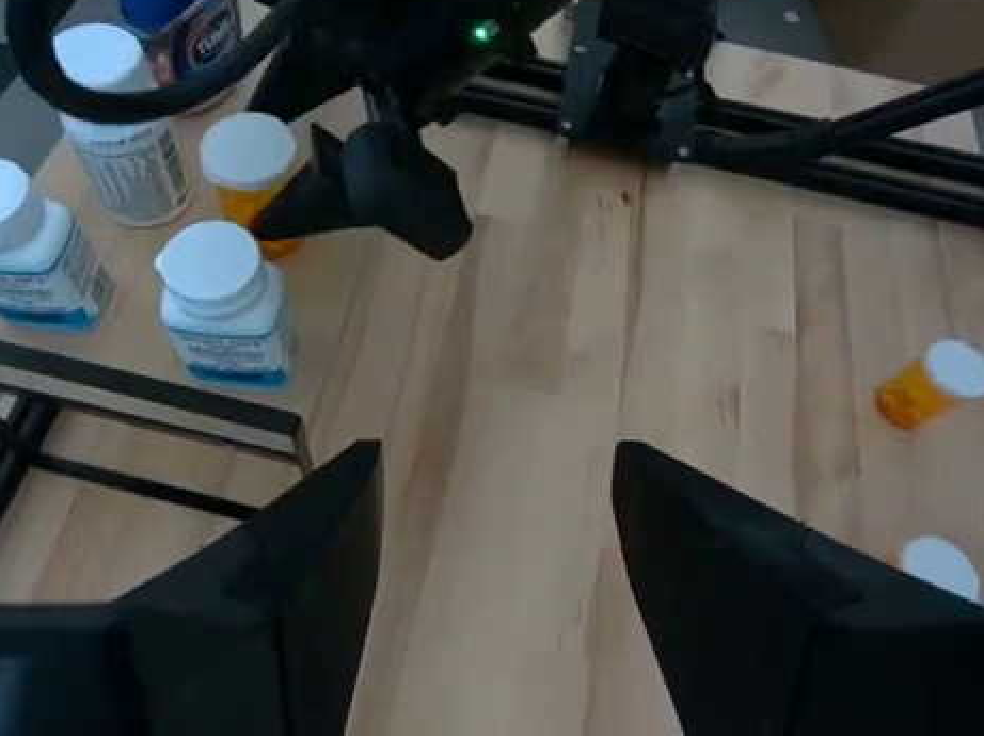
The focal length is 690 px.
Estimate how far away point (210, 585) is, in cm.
6.2
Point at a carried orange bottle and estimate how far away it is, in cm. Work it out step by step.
Location: (942, 380)
Endpoints: (920, 356), (945, 410)
Span in pixels = √((945 - 920)² + (410 - 356)²) = 60 px
Actual span ≈ 4.4 cm
Depth = focal length · actual span / span in pixels = 690 · 4.4 / 60 = 50.6 cm
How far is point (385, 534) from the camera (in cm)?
45.9
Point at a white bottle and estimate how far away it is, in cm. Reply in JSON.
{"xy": [18, 248], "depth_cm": 29.1}
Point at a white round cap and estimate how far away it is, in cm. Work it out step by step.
Location: (250, 139)
Endpoints: (201, 152), (293, 152)
Span in pixels = 293 - 201 = 92 px
Actual span ≈ 4.2 cm
Depth = focal length · actual span / span in pixels = 690 · 4.2 / 92 = 31.5 cm
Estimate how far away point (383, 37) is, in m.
0.266
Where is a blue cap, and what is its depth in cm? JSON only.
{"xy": [150, 7], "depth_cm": 35.3}
